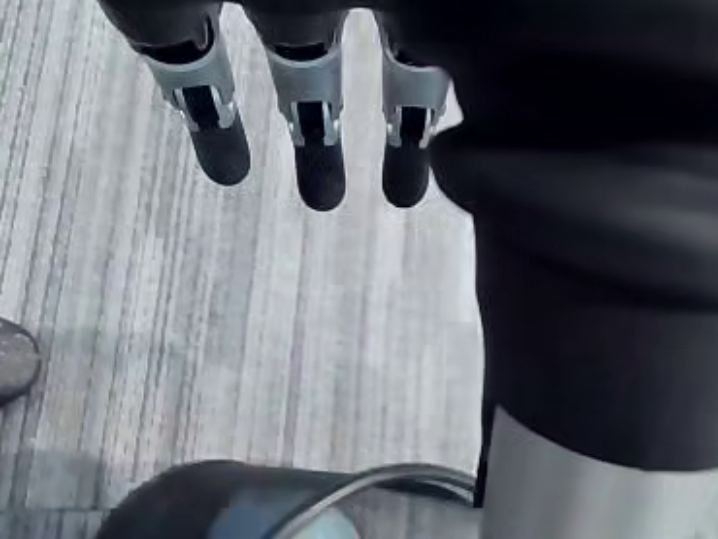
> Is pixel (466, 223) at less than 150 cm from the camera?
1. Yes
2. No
1. Yes
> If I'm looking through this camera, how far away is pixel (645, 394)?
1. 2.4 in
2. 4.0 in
1. 2.4 in
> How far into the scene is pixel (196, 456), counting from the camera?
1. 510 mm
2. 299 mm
1. 510 mm
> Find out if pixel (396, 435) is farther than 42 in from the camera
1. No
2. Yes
1. No
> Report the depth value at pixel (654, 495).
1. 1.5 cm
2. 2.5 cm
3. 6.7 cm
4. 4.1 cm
3. 6.7 cm
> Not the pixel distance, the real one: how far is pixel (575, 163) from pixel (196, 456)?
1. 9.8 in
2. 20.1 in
2. 20.1 in
